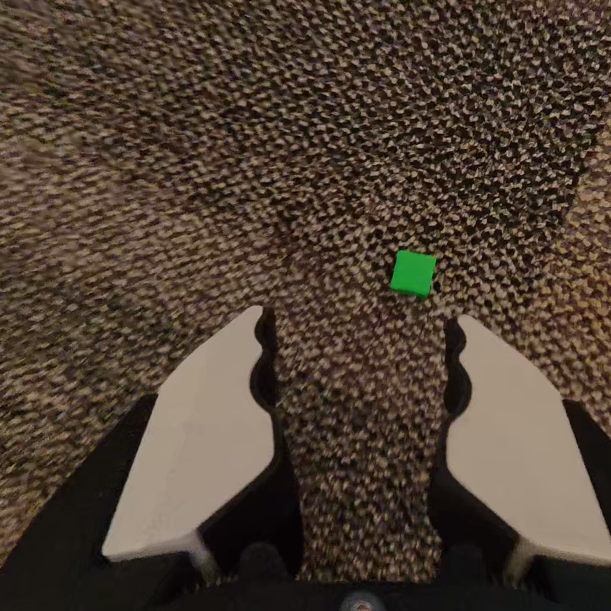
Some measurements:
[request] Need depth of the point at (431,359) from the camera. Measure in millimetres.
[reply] 212 millimetres
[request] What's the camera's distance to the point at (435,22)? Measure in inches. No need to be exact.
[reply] 9 inches
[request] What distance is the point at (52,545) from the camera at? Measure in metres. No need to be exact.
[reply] 0.06 metres
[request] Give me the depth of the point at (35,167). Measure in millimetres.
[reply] 297 millimetres
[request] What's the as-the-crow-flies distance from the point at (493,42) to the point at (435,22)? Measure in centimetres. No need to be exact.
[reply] 3 centimetres
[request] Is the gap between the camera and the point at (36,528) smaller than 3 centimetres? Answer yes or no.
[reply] No
